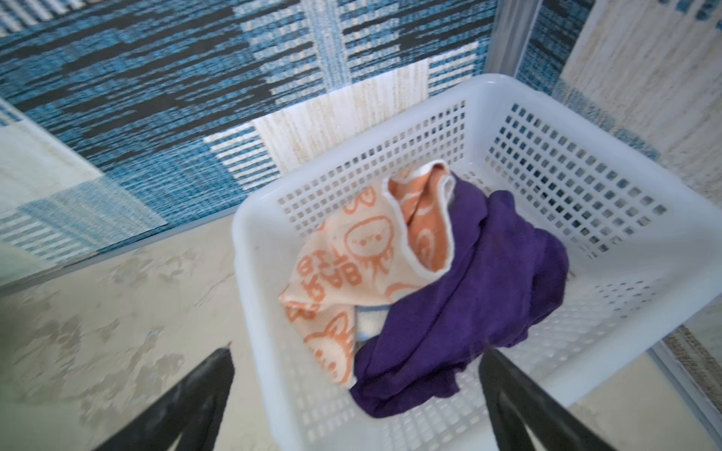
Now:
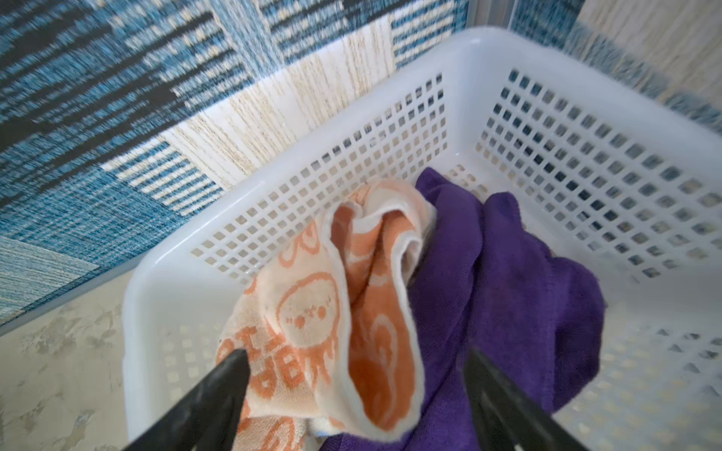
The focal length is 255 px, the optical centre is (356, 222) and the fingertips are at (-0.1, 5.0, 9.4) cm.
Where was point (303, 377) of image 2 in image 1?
[361, 279]
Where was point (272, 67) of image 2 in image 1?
[341, 83]
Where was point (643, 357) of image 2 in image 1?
[591, 302]
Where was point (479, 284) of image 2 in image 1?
[483, 233]
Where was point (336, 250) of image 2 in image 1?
[392, 197]
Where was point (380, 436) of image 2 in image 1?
[429, 276]
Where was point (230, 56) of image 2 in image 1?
[316, 72]
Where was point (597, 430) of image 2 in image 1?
[552, 345]
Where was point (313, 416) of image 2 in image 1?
[367, 303]
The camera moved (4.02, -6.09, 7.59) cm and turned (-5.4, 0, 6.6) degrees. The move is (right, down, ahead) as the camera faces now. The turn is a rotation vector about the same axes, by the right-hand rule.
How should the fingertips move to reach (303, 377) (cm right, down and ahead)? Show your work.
Same point in image 1: (361, 279)
Lens distortion: small
Without the rotation = (361, 279) rotated by (5.4, 0, -6.6) degrees = (366, 253)
Parallax in y = 253 - 377 = -124 px
Pixels from centre = 253 - 222 = 31 px
Depth = (focal length · move down - pixels from centre · move ahead) / parallax = (255 · (-6.09) - 31 · 7.59) / (-124) = (-1552.95 - 235.29) / (-124) = -1788.24 / (-124) = 14.4 cm
Right of the camera ≈ -3.0 cm
Down from the camera ≈ 8.2 cm
From the fingertips = (right, down, depth) - fingertips = (-3.0, 8.2, 14.4) - (-0.1, 5.0, 9.4) = (-2.9, 3.2, 5.0) cm
Would closing now pinch that exact spot? no
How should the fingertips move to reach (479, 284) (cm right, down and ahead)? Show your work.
Same point in image 1: (483, 233)
Lens distortion: small
Without the rotation = (483, 233) rotated by (5.4, 0, -6.6) degrees = (482, 194)
Parallax in y = 194 - 284 = -90 px
Pixels from centre = 194 - 222 = -28 px
Depth = (focal length · move down - pixels from centre · move ahead) / parallax = (255 · (-6.09) - (-28) · 7.59) / (-90) = (-1552.95 - (-212.52)) / (-90) = -1340.43 / (-90) = 14.9 cm
Right of the camera ≈ 7.2 cm
Down from the camera ≈ 3.4 cm
From the fingertips = (right, down, depth) - fingertips = (7.2, 3.4, 14.9) - (-0.1, 5.0, 9.4) = (7.3, -1.6, 5.5) cm
Would closing now pinch that exact spot? no
